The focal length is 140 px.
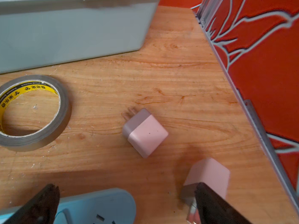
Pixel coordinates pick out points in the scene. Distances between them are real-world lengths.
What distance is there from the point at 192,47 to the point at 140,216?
12.15 inches

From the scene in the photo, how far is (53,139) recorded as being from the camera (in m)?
0.162

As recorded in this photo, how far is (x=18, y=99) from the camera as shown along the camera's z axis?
17.2 centimetres

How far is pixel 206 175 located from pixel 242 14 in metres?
0.342

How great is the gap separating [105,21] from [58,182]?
7.77 inches

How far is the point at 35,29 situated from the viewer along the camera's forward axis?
0.491ft

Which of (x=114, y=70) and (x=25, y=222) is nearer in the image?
(x=25, y=222)

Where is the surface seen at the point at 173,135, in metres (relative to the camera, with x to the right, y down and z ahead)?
(0.033, 0.031, 0.214)

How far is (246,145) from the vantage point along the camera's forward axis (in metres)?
0.238

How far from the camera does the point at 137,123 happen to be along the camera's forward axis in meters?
0.177

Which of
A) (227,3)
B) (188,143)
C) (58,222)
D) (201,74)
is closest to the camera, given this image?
(58,222)

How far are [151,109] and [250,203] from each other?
0.161 meters

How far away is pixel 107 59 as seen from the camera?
250mm

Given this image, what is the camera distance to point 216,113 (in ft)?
0.835

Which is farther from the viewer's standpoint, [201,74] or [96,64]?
[201,74]

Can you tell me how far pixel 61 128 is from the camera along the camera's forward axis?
16.4cm

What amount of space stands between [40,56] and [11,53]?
0.034 m

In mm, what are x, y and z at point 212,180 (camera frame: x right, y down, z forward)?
(61, 63, 154)

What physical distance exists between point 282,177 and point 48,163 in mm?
361

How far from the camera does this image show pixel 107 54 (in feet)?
0.801

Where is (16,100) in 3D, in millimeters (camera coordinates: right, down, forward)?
(-186, -16, 172)

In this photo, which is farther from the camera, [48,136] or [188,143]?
[188,143]

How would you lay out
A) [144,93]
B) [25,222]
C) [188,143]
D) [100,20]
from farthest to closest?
[144,93]
[188,143]
[100,20]
[25,222]
